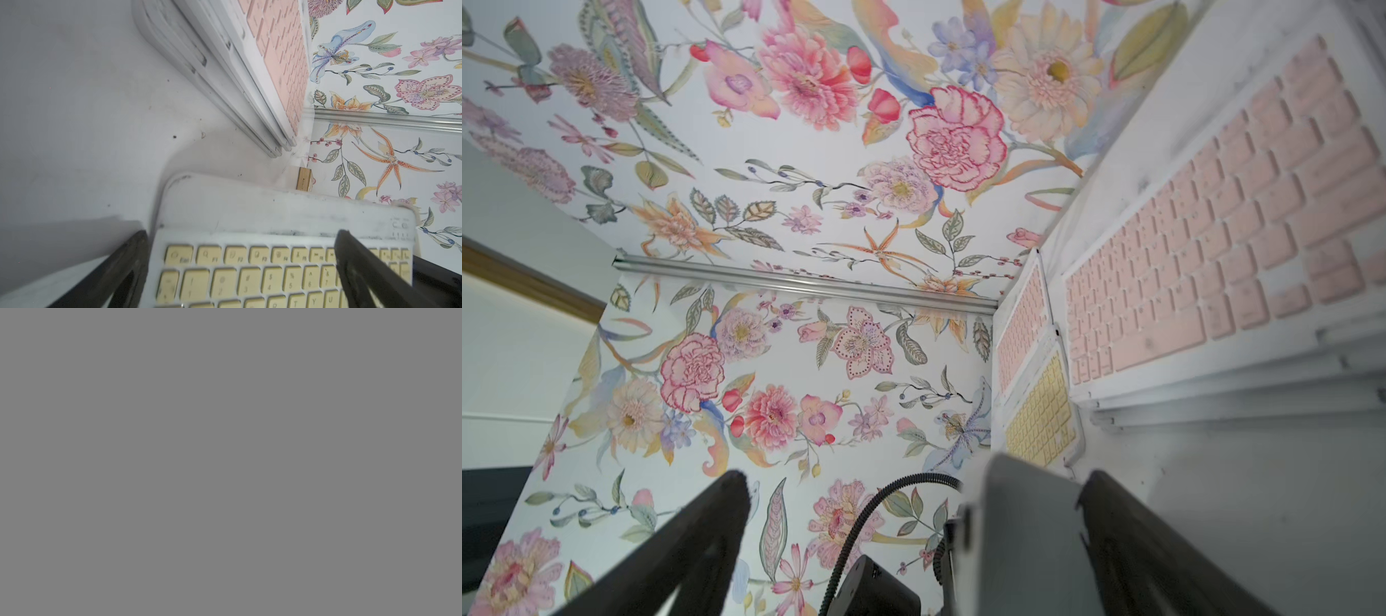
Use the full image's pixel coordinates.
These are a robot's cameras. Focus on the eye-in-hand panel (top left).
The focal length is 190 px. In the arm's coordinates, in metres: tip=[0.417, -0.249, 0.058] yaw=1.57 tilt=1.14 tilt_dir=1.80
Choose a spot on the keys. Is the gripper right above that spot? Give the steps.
Keys: pixel (249, 283)
Where the gripper would land: (195, 223)
Offset right in the picture ≈ 0.019 m
Offset up in the picture ≈ -0.049 m
Picture right, in the arm's axes = (cos(yaw), sin(yaw)) = (cos(1.57), sin(1.57)) = (0.001, 1.000)
Picture up, in the arm's axes = (-sin(yaw), cos(yaw)) = (-1.000, 0.001)
Move = offset right * picture right + offset up * picture up = 0.019 * (0.001, 1.000) + (-0.049) * (-1.000, 0.001) = (0.049, 0.019) m
Target = tip + move = (0.417, -0.249) + (0.049, 0.019) = (0.466, -0.230) m
Distance to move = sqrt(0.049^2 + 0.019^2) = 0.053 m
Lined up (within 0.02 m)? 0.053 >= 0.02, so no
